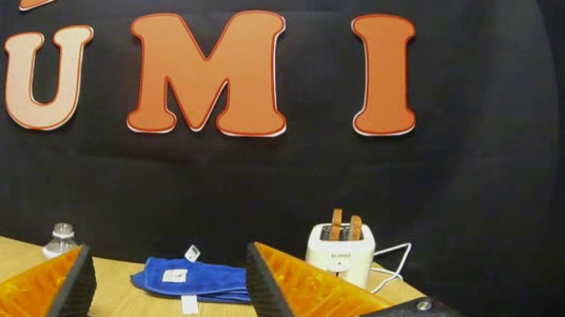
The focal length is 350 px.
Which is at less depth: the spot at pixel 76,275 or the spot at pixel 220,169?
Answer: the spot at pixel 76,275
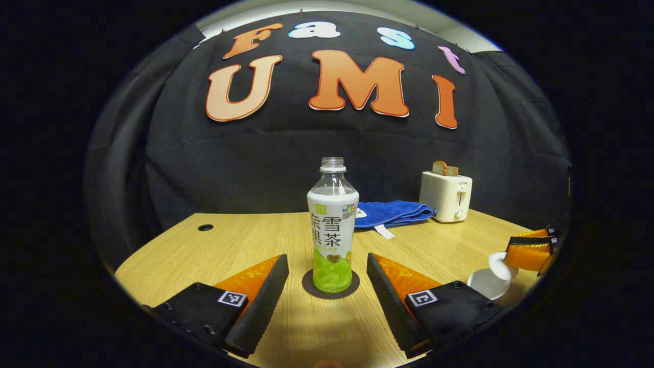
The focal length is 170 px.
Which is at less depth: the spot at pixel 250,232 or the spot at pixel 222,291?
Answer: the spot at pixel 222,291
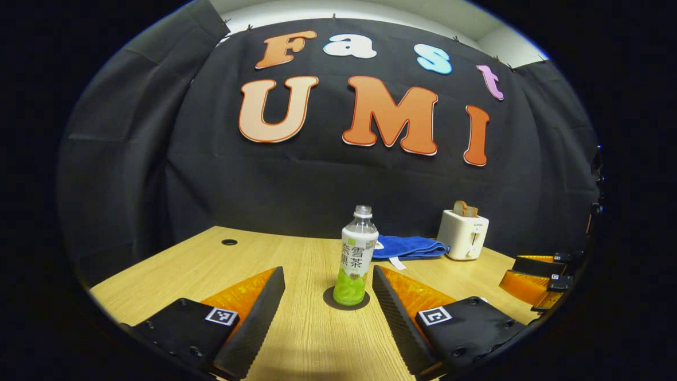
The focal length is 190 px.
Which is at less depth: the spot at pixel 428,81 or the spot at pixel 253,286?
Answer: the spot at pixel 253,286
